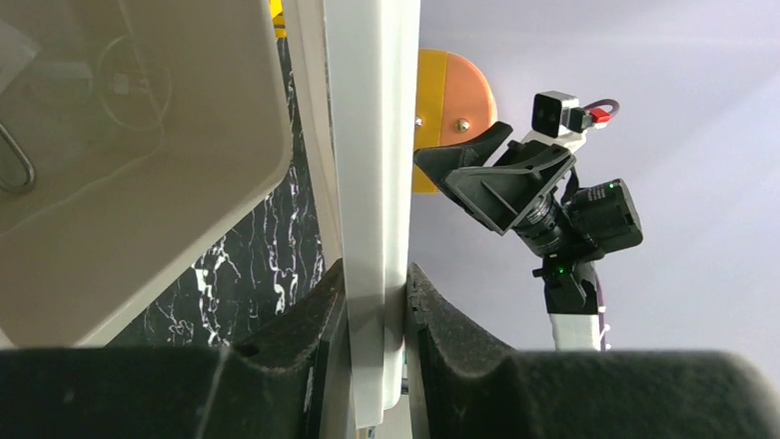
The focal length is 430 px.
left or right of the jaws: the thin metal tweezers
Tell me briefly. Aligning the TCP with the thin metal tweezers requires a shift to the left.
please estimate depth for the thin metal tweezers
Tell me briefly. The thin metal tweezers has a depth from the camera of 27.4 centimetres.
